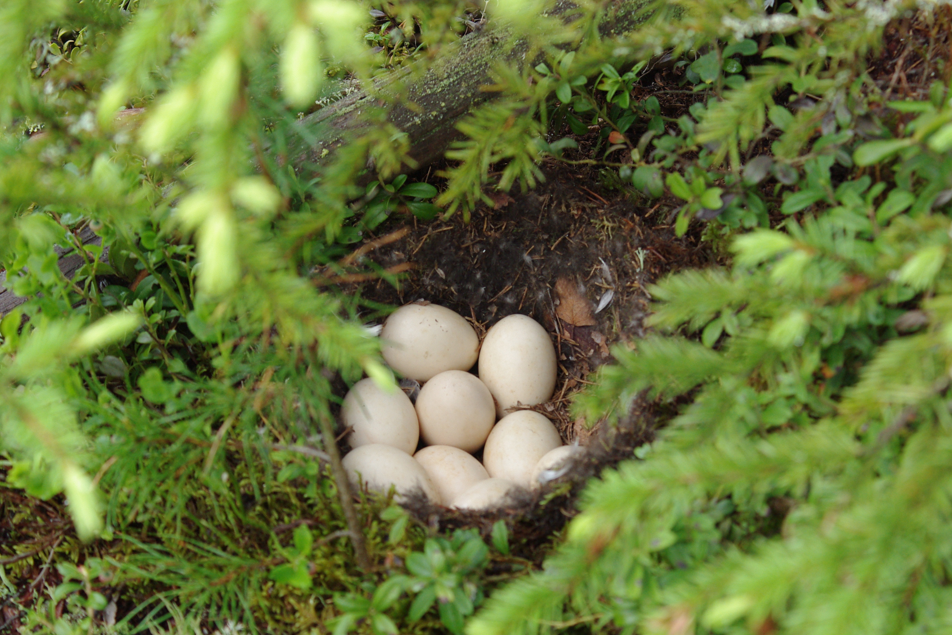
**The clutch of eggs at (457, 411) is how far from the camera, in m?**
0.639 metres.

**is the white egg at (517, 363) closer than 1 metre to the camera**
Yes.

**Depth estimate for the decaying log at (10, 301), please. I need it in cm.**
60.4 centimetres.

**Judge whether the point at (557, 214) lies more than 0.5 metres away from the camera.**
Yes.

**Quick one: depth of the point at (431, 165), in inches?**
25.9 inches.

